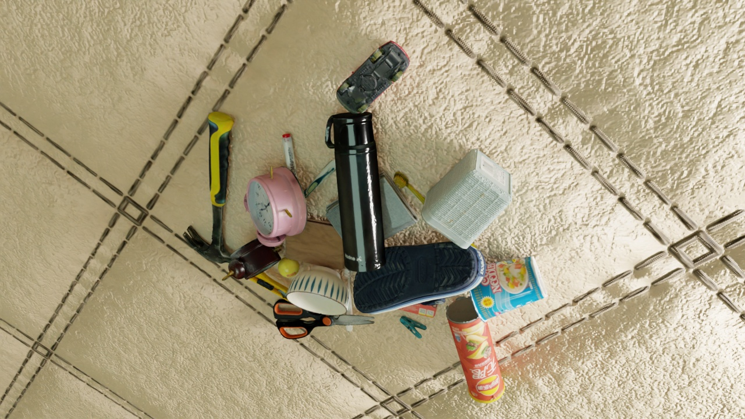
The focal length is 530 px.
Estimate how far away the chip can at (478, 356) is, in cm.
99.3
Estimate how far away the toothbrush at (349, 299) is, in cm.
104.3
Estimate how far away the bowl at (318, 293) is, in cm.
99.4
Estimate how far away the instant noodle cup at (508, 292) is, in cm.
87.9
